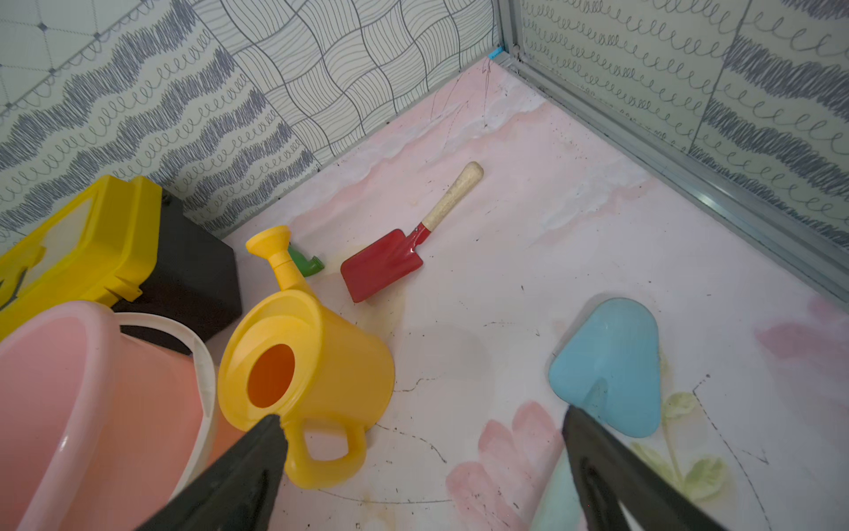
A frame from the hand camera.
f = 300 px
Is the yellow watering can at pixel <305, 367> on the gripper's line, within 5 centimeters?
no
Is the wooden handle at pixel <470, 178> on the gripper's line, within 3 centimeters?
no
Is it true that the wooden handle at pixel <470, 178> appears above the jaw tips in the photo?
yes
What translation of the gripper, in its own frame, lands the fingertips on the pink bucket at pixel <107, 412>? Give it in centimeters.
18.0 centimeters left, 6.1 centimeters down and 5.1 centimeters forward
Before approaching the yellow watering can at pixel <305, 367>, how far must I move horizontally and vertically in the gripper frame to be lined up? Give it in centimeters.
7.9 centimeters left and 6.3 centimeters down
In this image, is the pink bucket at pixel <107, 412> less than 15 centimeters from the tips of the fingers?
no
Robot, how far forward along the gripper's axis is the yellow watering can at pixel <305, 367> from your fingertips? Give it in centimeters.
8.6 centimeters
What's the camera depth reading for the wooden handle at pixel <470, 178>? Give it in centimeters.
33.6 centimeters
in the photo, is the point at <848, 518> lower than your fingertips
yes
